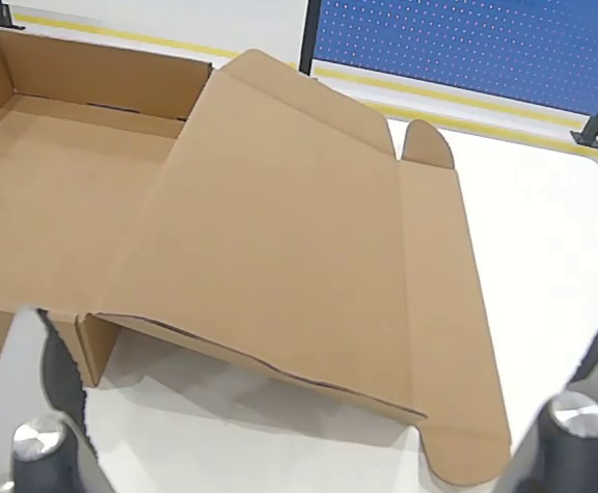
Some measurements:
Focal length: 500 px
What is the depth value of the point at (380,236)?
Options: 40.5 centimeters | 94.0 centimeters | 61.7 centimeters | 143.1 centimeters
40.5 centimeters

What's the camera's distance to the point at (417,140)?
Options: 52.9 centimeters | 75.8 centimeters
52.9 centimeters

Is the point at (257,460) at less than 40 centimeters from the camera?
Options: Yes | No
Yes

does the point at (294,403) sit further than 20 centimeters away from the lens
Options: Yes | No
Yes

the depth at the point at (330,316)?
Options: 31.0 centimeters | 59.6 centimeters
31.0 centimeters

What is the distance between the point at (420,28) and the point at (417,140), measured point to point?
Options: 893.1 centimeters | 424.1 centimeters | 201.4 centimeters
201.4 centimeters

